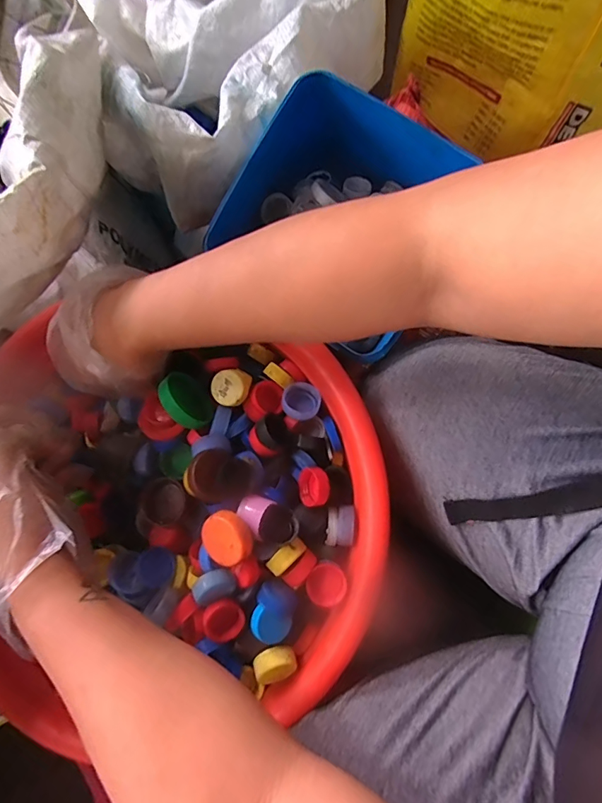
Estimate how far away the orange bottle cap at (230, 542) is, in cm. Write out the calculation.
Endpoints: (211, 515), (242, 561)
Real size: about 4.1 cm
Size in pixels = sqrt((242 - 211)^2 + (561 - 515)^2) = 55 px
Focal length: about 440 px
Distance from the camera = focal length * real size / size in pixels = 440 * 4.1 / 55 = 32.8 cm
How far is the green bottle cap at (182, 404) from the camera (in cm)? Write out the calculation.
Endpoints: (164, 378), (208, 425)
Real size: about 5.3 cm
Size in pixels = sqrt((208 - 164)^2 + (425 - 378)^2) = 64 px
Distance from the camera = focal length * real size / size in pixels = 440 * 5.3 / 64 = 36.4 cm
